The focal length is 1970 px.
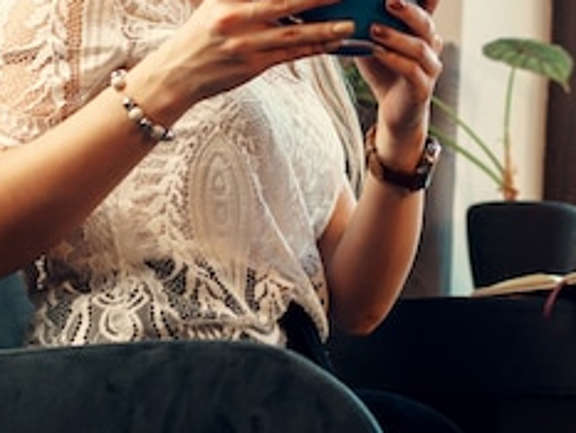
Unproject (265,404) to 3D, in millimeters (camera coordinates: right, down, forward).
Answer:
(-13, 112, 1185)

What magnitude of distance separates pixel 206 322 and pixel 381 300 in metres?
0.28

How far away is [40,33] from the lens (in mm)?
1511

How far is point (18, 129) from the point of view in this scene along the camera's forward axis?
4.85 ft

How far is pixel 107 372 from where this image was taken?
1.23 meters

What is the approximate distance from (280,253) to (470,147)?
1186 mm

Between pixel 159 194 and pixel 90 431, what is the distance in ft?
1.10

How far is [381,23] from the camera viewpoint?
140 cm

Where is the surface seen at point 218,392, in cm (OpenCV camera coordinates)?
(-4, 10, 120)

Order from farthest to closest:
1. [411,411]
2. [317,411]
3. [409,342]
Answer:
[409,342], [411,411], [317,411]

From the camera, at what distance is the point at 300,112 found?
1.71m

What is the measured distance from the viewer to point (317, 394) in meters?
1.18

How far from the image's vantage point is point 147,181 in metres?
1.53

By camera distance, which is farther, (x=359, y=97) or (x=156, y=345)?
(x=359, y=97)

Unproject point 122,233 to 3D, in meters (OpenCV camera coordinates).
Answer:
(-0.13, 0.01, 1.52)

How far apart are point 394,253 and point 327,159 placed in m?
0.10

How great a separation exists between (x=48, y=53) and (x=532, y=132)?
1.44 m

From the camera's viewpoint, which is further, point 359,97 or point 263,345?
point 359,97

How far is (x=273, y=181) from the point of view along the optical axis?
1.60m

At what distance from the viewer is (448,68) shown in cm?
264

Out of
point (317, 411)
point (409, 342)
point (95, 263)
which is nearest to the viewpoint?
point (317, 411)

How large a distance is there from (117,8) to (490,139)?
127 cm

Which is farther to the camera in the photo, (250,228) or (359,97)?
(359,97)
